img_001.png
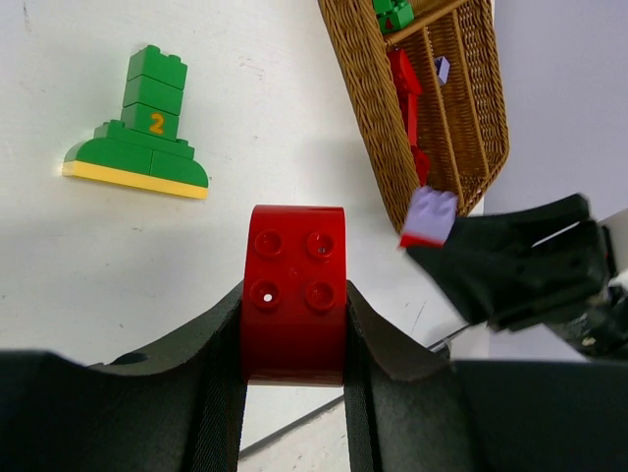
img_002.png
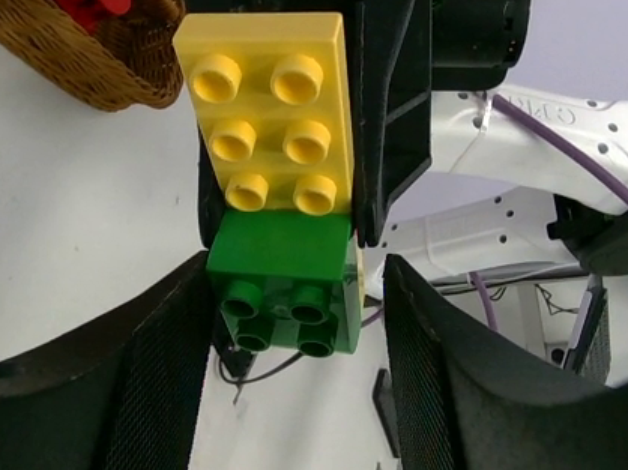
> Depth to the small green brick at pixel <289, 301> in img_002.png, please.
5.1 in
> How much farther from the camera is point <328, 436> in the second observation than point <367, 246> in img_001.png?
12.2 in
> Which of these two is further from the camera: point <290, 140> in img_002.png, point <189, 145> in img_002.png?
point <189, 145> in img_002.png
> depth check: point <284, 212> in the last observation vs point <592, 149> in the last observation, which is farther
point <592, 149> in the last observation
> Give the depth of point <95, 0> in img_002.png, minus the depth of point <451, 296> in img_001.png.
4.2 in
